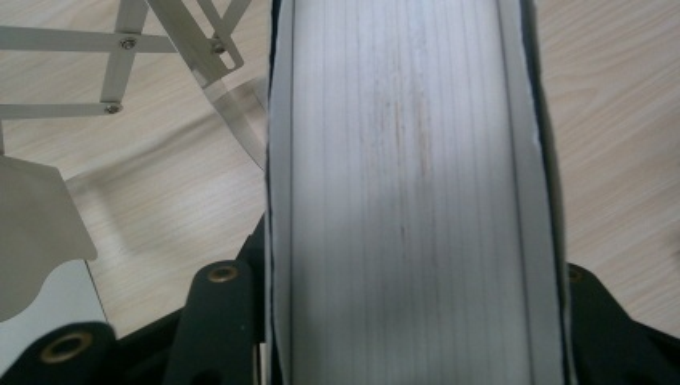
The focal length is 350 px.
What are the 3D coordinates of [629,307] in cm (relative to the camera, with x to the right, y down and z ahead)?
(24.6, 9.7, 29.1)

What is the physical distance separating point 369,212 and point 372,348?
24 millimetres

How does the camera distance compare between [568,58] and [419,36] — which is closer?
[419,36]

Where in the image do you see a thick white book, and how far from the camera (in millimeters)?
[409, 193], 64 millimeters

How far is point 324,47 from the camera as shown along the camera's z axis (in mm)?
70

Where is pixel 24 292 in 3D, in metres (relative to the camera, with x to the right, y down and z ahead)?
(-0.164, 0.053, 0.181)

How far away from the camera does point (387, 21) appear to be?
0.069 m

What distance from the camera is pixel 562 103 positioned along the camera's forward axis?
0.995ft

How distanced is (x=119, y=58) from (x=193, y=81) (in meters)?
0.099

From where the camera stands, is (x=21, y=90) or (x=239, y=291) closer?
(x=239, y=291)

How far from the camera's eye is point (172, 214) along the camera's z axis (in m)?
0.276

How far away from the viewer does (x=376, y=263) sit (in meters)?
0.063

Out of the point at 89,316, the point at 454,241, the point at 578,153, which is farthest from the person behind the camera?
the point at 578,153

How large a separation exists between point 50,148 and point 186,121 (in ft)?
0.356

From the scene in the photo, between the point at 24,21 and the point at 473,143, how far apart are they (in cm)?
38.0

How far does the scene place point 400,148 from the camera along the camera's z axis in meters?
0.065

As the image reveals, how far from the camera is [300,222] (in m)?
0.067

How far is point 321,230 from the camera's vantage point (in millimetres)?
66
